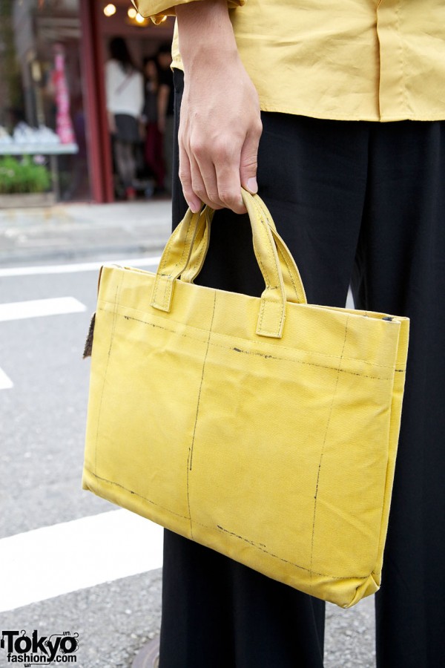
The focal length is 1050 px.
Please estimate how far the tote bag handle at (265,254) lies from the yellow tote bag at (249,415). Answer in a sentence.
The yellow tote bag at (249,415) lies at a distance from the tote bag handle at (265,254) of about 0.182 metres.
What's the minimum gripper opening that fits around the tote bag handle at (265,254)? Answer in a sentence.
Side to side, the width of the tote bag handle at (265,254) is about 0.158 metres.
0.1 metres wide hole, the yellow tote bag at (249,415) pass or not
(Y/N)
N
What's the depth of the yellow tote bag at (249,415) in this frame? Answer in a sentence.
The camera sees the yellow tote bag at (249,415) at a depth of 1.178 metres.
